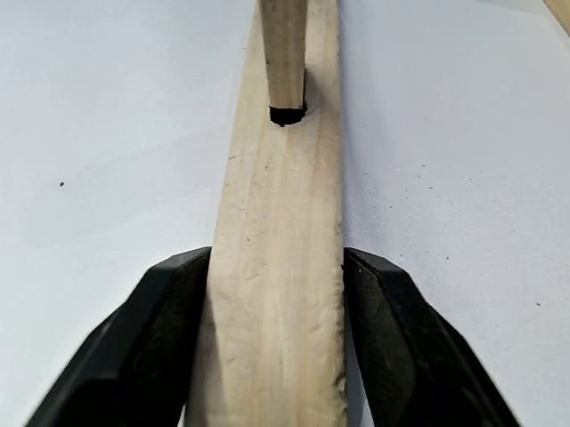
From where the picture was taken, the point at (311, 136) is about 10 centimeters away.
Relative to the camera, the point at (251, 306) sits at a depth of 8 centimeters.
The point at (276, 402) has a depth from the camera of 7 centimeters.
From the viewpoint, the point at (195, 184) is farther than the point at (197, 390) by approximately 5 centimeters.
Of the point at (72, 323) and the point at (375, 147), the more remote from the camera is the point at (375, 147).
A string stretched from the point at (72, 323) to the point at (311, 136) would measure 11 centimeters.
Measured in 3D, the distance from the point at (375, 147) to the point at (251, 306) is 9 centimeters.
